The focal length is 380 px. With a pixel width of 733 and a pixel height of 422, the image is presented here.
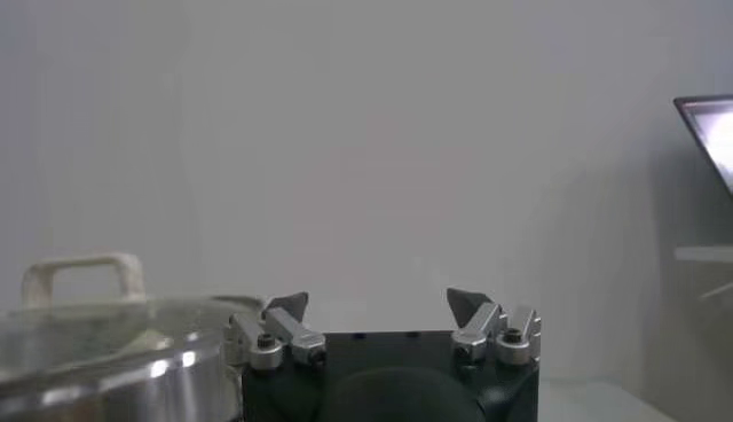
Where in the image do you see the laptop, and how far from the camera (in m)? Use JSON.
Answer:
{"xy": [711, 126], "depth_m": 0.540}

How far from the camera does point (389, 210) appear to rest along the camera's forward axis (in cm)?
58.9

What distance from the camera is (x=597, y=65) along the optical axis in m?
0.606

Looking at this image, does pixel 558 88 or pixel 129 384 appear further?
pixel 558 88

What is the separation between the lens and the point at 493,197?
593 millimetres

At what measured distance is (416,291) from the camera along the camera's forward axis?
0.585 meters

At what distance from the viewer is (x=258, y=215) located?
582 mm

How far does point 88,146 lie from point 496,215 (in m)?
0.636

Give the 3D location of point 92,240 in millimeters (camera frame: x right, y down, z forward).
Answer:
(-416, 34, 562)

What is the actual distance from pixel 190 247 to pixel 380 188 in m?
0.304

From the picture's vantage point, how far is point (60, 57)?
56.8cm

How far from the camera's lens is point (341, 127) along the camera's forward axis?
59.2 cm

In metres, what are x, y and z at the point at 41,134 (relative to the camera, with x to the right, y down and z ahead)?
(-0.495, -0.125, 0.565)

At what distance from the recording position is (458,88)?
596 mm

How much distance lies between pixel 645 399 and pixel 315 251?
22.38 inches

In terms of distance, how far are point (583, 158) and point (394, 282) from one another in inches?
14.21

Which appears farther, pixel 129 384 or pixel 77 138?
pixel 77 138
